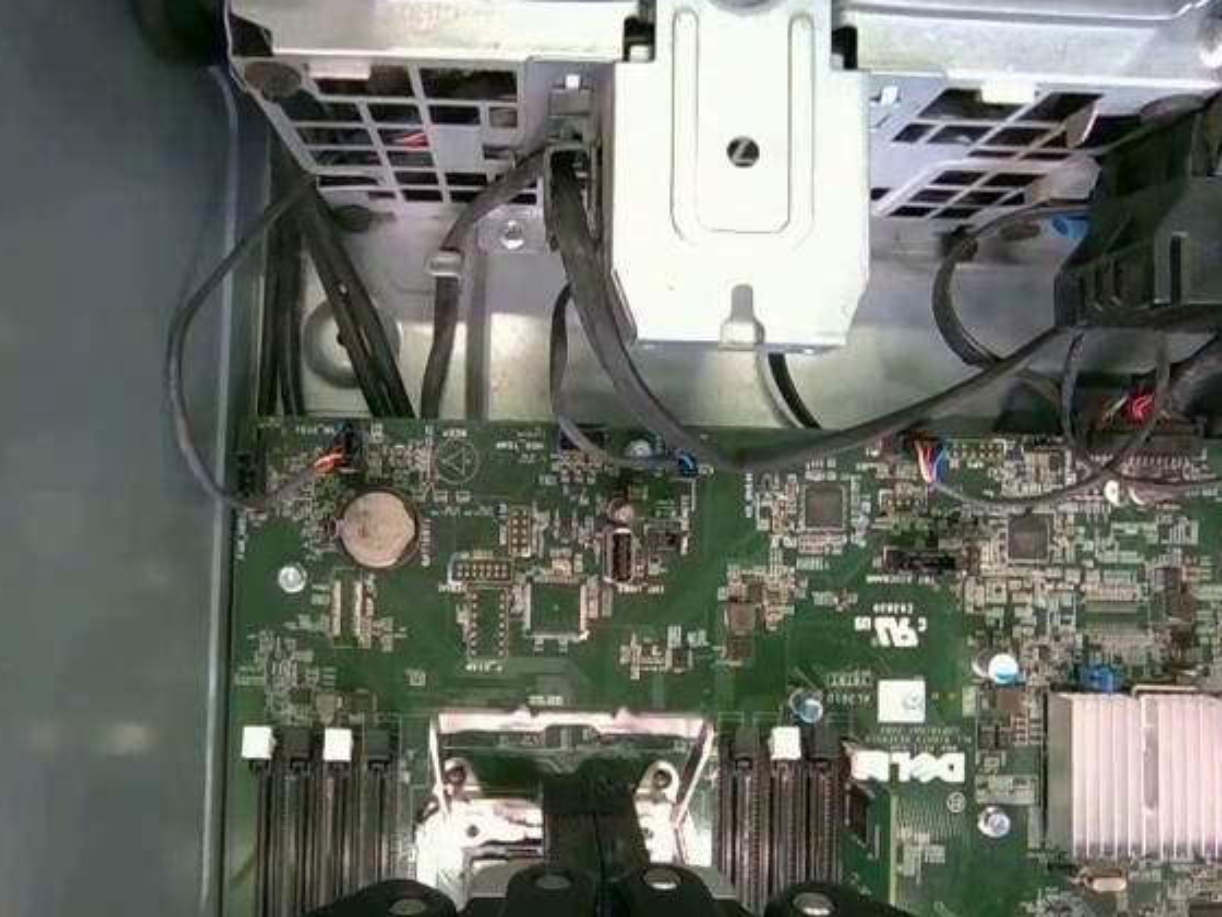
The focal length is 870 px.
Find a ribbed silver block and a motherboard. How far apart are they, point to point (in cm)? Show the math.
Ribbed silver block: pixel (1137, 763), depth ≈ 23.1 cm
Motherboard: pixel (908, 697), depth ≈ 23.8 cm
Gap across the image ≈ 6.1 cm
Depth gap = 23.8 - 23.1 = 0.7 cm
Distance = √(gap across the image² + depth gap²) = √(6.1² + 0.7²) = 6.1 cm
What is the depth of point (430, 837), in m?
0.230
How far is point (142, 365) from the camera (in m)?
0.187
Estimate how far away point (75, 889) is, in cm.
16.2
